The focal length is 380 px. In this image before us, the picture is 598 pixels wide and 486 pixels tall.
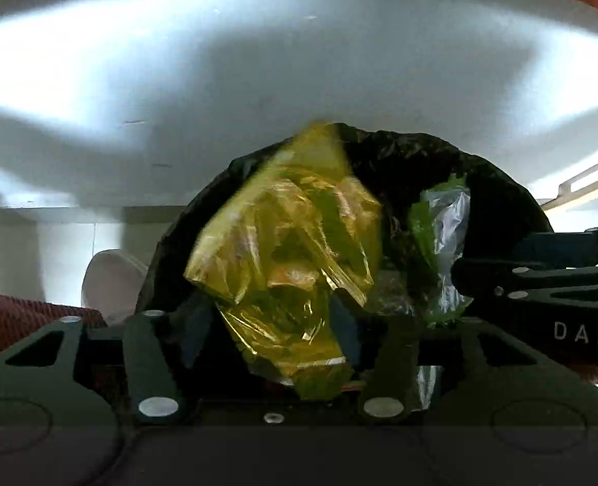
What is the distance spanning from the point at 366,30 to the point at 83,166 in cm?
35.3

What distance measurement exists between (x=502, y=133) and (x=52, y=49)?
44.5 cm

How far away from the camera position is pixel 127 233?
58.0 cm

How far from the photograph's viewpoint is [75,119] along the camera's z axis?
0.30 meters

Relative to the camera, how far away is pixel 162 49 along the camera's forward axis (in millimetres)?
233

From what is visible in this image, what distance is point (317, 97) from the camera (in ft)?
1.02

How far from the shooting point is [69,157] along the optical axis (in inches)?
14.79

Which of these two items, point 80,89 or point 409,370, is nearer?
point 409,370

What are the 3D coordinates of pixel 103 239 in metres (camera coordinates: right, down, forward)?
(-0.320, 0.000, 0.575)

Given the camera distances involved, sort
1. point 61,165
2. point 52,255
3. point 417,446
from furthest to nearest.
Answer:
1. point 52,255
2. point 61,165
3. point 417,446

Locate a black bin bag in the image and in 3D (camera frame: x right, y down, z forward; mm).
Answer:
(404,167), at (73, -51, 255)

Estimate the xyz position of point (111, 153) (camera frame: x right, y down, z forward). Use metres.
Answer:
(-0.207, -0.096, 0.379)

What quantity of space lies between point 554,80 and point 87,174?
532 mm

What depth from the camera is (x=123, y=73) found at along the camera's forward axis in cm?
25.3

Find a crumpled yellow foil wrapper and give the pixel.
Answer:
(290, 250)

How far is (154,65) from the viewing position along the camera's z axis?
0.818 ft

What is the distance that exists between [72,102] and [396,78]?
28.0 centimetres

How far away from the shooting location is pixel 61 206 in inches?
20.29
